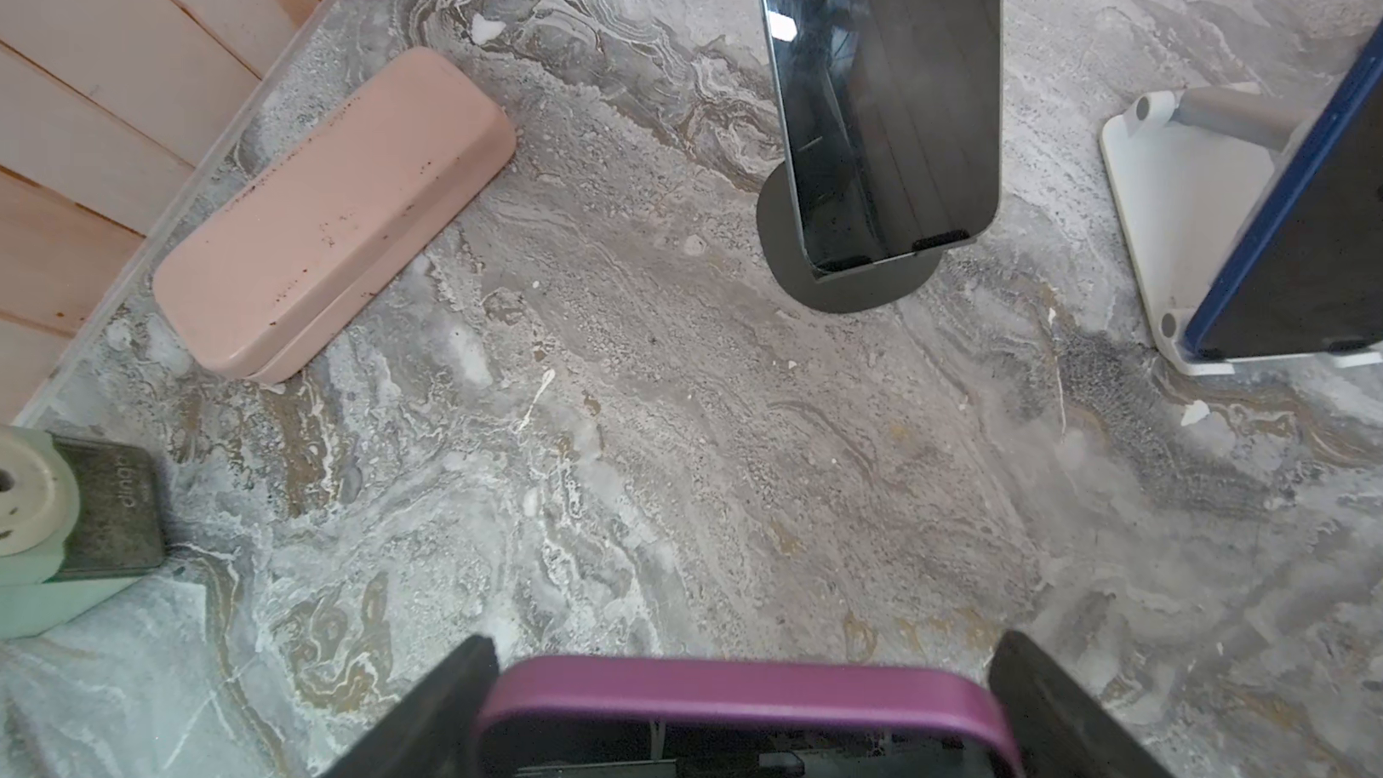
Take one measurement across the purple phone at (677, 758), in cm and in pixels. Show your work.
Real size ≈ 6.8 cm
Edges: (477, 758), (1018, 758)
Size in pixels = 1018 - 477 = 541 px
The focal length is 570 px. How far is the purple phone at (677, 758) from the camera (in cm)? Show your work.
Depth = focal length · real size / size in pixels = 570 · 6.8 / 541 = 7.2 cm
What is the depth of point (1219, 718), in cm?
19.5
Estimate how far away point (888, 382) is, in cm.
24.1
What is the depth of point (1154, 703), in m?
0.198
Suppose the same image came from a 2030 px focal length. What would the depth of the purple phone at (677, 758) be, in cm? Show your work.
Depth = focal length · real size / size in pixels = 2030 · 6.8 / 541 = 25.5 cm
